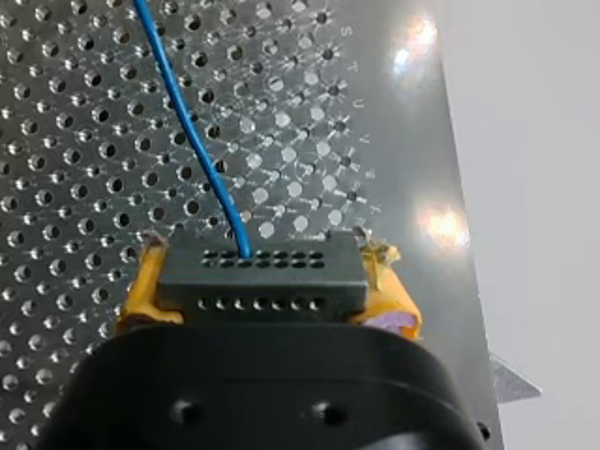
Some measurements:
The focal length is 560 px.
Operator: Camera-to-pixel <456, 92> range (centimeters)?
Robot: 35.0
Operator: Tell me the distance from the camera to pixel <2, 405>. [centimeters]
Robot: 31.7
Operator: How far is pixel <120, 40> from me, looking through this camera (centimeters)?
Robot: 32.9
Operator: Less than 53 cm between the lens and pixel <479, 45>? Write 1 for yes and 0 for no.
Robot: 1
Operator: In this image, is pixel <467, 85> over 17 cm away from the camera? Write 1 for yes and 0 for no.
Robot: 1
